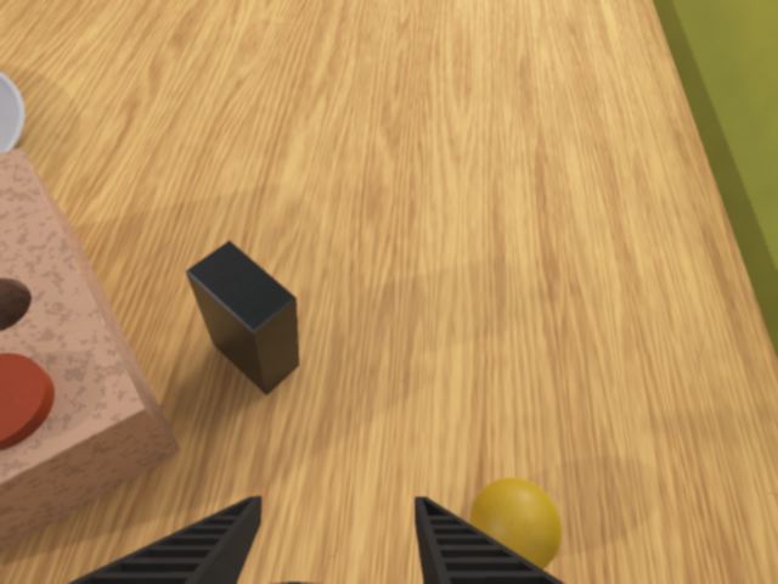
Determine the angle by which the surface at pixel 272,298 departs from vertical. approx. 90 deg
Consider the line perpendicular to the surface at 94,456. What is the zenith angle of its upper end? approx. 90 deg
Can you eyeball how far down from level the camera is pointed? approx. 58 deg
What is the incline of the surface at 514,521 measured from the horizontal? approx. 20 deg
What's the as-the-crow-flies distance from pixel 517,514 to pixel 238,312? approx. 0.152 m
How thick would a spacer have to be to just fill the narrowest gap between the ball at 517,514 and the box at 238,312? approx. 0.118 m
